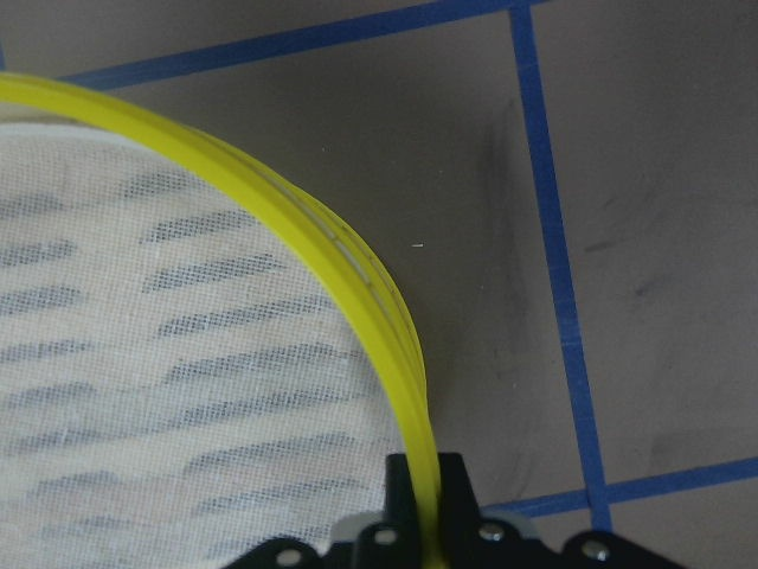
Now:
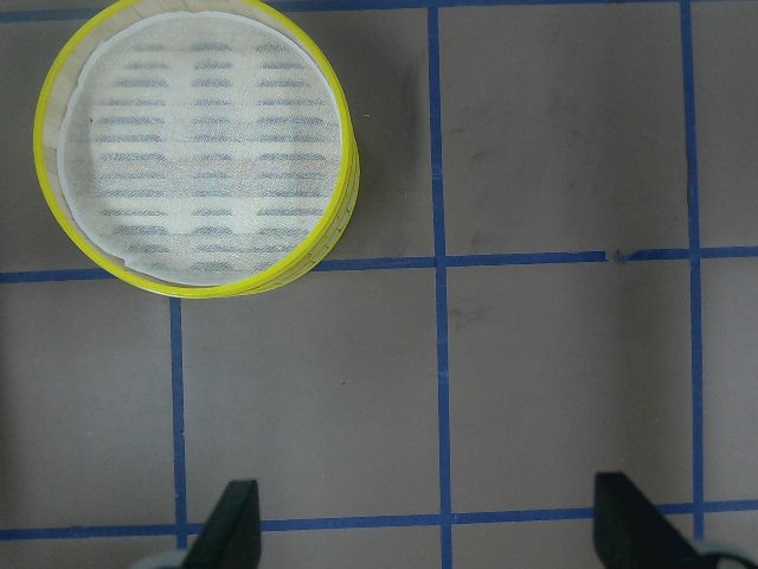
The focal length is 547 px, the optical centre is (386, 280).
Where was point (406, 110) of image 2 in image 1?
[494, 223]
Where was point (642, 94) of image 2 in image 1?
out of view
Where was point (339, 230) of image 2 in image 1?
hidden
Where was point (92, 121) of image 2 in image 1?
out of view
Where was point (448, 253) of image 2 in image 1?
[610, 478]
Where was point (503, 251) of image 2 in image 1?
[715, 460]
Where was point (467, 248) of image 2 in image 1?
[644, 464]
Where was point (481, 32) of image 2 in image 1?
[622, 42]
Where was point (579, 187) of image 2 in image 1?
out of view
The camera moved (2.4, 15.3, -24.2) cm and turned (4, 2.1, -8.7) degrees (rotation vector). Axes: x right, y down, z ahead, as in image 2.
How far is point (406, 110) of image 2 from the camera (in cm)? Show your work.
In image 1: (494, 223)
Lens distortion: small
Without the rotation = (494, 223) rotated by (-4, -2.1, 8.7) degrees = (477, 277)
Disparity in y = 277 - 110 = 167 px
Pixels from centre = 277 - 280 = -3 px
Depth = (focal length * move down - pixels from centre * move ahead) / disparity = (547 * 15.3 - (-3) * (-24.2)) / 167 = (8369.1 - 72.6) / 167 = 8296.5 / 167 = 49.7 cm
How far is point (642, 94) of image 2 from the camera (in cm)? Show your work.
In image 1: out of view, so can't triangulate
Depth ≈ 50.2 cm
